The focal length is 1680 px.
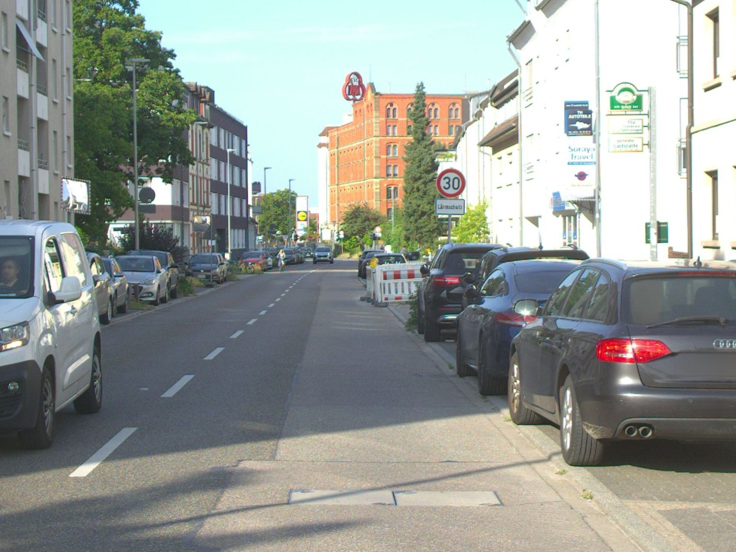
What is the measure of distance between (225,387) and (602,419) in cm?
779

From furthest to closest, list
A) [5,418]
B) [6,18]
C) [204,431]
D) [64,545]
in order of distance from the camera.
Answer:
[6,18]
[204,431]
[5,418]
[64,545]

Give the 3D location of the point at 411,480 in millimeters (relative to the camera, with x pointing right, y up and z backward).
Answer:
(288, -1335, -11100)

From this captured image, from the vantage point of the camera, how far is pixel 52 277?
13570 mm

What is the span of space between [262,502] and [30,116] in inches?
1919

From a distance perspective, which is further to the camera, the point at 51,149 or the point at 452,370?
the point at 51,149

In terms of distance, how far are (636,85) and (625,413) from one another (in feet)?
93.6

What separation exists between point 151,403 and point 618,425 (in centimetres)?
659

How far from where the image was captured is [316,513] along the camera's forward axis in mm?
9633

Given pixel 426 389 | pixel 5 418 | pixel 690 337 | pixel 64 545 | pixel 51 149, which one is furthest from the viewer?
pixel 51 149

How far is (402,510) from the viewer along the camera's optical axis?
9699 mm

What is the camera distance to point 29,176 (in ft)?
186

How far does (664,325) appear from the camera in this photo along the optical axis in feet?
35.8

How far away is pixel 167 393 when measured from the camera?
17.4 metres

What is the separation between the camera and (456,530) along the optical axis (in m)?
9.02

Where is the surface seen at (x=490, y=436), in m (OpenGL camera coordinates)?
(0.99, -1.30, -13.71)

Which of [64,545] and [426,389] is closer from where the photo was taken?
[64,545]

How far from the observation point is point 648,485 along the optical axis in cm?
1072

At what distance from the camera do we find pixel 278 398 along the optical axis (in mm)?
16764

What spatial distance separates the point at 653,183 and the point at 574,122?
30.8 ft

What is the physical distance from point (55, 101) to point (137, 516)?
53.9 metres

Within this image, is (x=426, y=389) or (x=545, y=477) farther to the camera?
(x=426, y=389)

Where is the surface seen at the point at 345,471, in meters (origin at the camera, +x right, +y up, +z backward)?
(-0.15, -1.33, -11.54)
